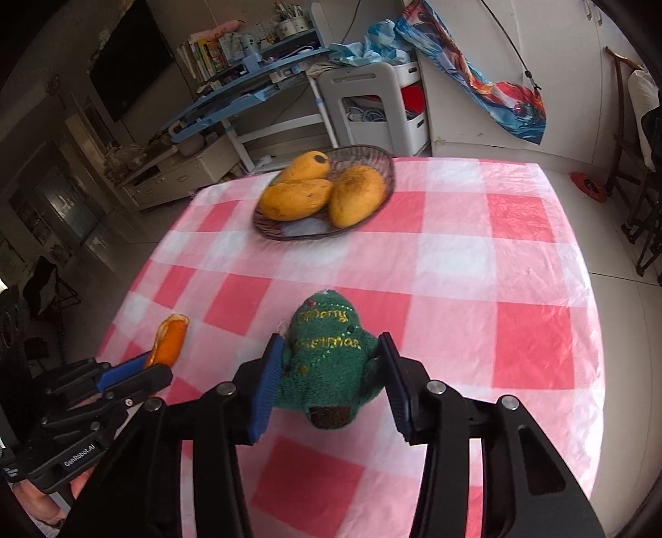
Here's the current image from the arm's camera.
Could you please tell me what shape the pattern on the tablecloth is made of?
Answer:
The pattern is made of squares.
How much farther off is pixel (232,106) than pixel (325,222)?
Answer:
480 mm.
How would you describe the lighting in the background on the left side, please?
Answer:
Dim and shadowy.
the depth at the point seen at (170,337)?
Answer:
143 mm.
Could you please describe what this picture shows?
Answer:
Black gripper jaws are positioned around a green plush item on a table with a pink and white checkered cloth, with a basket of yellow fruit behind it and a living space in the background.
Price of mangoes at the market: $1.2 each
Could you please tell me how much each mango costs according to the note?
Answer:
Each mango costs $1.2.
